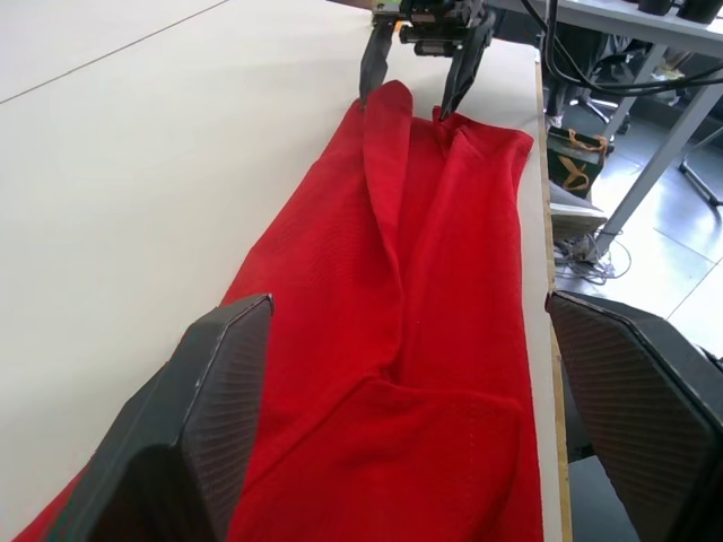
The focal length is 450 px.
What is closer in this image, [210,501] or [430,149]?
[210,501]

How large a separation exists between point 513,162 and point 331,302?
188 mm

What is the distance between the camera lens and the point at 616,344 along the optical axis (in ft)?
0.240

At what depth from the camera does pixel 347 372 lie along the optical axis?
174mm

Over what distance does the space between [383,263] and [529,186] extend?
147 mm

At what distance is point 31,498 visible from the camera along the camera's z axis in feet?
0.458

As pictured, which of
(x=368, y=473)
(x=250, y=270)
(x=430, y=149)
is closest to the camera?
(x=368, y=473)

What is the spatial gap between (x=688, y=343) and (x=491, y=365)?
0.395 ft

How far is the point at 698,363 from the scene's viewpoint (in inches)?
2.53

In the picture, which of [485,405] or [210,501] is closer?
[210,501]

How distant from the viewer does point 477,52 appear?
325mm

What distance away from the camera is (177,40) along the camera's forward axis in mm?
444

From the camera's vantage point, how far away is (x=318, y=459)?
14.5 cm

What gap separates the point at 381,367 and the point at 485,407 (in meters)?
0.041

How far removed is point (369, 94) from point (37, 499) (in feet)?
1.036

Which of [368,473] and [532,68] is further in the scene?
[532,68]

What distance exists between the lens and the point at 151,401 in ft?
0.200

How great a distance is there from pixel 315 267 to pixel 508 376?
10.1 cm

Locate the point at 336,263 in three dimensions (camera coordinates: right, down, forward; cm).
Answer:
(-1.2, -0.4, 22.4)

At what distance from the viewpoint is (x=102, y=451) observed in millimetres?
58

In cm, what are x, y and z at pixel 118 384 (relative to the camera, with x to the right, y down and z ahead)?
(-9.3, 4.4, 17.1)

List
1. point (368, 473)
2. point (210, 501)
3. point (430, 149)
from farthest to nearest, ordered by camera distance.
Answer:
1. point (430, 149)
2. point (368, 473)
3. point (210, 501)

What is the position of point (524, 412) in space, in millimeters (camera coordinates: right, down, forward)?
(63, 54, 170)
